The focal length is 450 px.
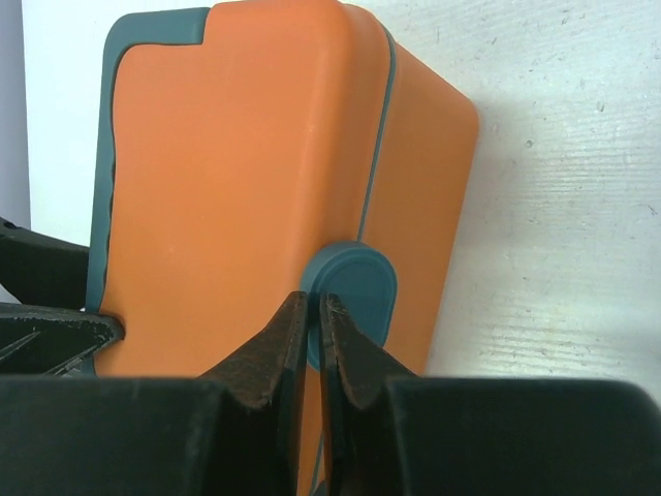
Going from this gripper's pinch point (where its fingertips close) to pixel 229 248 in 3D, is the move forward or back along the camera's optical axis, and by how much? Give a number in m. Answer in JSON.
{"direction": "forward", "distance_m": 0.021}

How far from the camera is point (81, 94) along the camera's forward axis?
1.724 ft

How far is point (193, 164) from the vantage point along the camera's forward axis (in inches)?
7.10

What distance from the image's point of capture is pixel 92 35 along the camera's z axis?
504 mm

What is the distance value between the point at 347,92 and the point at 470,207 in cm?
15.5

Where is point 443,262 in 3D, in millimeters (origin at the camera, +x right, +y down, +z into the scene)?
(65, 9, 261)

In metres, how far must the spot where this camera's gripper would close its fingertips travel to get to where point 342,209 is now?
0.034

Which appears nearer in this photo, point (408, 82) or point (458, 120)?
point (408, 82)

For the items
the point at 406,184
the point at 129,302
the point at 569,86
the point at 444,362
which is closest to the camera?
the point at 406,184

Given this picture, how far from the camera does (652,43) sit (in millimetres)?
219

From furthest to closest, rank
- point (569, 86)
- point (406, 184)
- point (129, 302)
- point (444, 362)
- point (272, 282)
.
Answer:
point (444, 362) > point (569, 86) > point (129, 302) > point (406, 184) > point (272, 282)

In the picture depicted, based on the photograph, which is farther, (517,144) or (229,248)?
(517,144)

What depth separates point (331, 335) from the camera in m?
0.103

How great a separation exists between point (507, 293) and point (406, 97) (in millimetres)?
146

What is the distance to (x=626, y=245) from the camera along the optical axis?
0.753 feet

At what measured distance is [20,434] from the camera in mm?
30

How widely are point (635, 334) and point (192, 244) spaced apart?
0.222 metres

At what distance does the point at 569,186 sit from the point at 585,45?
0.073m

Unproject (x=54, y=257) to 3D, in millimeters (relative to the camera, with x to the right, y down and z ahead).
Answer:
(-160, 6, 254)

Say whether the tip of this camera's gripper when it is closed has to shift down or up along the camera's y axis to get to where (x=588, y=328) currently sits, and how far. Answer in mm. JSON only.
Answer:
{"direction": "down", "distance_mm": 25}

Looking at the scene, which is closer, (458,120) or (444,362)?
(458,120)

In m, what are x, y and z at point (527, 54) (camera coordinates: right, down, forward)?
(0.110, -0.108, 0.251)

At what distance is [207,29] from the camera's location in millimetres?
173

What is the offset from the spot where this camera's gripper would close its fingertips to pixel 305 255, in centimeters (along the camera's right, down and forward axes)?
(-0.2, -1.5, 0.4)

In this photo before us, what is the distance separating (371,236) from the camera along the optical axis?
0.177 meters

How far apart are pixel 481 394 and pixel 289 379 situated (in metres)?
0.052

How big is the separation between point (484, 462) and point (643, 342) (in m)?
0.249
